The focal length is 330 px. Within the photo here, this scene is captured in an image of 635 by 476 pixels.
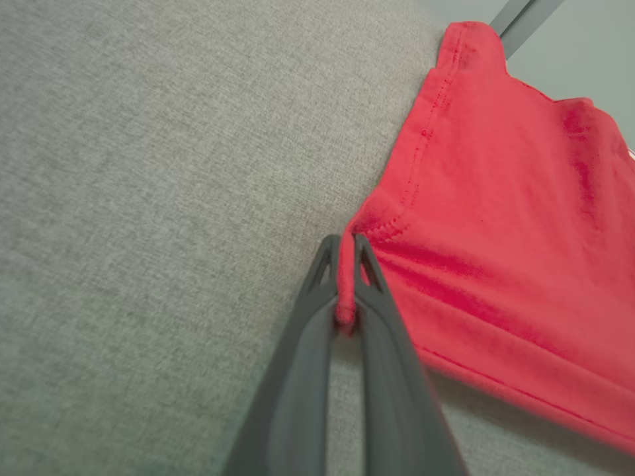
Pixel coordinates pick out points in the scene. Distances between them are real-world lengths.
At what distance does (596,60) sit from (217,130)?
0.778 metres

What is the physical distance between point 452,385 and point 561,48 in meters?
0.732

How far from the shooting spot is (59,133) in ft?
0.347

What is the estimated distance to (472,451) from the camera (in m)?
0.118

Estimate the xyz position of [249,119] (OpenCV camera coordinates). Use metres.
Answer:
(-0.028, -0.051, 0.137)

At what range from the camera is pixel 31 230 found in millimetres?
94

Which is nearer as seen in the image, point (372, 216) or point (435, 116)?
point (372, 216)

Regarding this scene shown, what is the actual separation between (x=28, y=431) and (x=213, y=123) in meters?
0.111

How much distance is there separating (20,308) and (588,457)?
226 millimetres

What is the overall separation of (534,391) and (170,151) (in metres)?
0.173

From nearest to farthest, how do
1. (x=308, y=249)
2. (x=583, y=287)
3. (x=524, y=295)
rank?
(x=308, y=249), (x=524, y=295), (x=583, y=287)

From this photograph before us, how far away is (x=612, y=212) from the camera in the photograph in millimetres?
213

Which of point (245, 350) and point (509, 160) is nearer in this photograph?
point (245, 350)

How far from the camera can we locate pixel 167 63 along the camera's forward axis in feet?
0.436

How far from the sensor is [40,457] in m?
0.080

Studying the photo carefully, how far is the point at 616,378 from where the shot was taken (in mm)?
149

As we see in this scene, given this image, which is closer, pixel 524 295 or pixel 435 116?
pixel 524 295

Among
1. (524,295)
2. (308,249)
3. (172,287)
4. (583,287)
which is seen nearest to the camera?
(172,287)

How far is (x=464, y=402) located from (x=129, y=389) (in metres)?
0.118

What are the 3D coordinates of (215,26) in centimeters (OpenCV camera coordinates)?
(-4.9, -10.4, 15.4)

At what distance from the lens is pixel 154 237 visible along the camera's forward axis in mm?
105

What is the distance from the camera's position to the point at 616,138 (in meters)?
0.255

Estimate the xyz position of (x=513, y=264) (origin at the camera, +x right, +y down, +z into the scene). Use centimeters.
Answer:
(10.0, 1.3, 15.6)
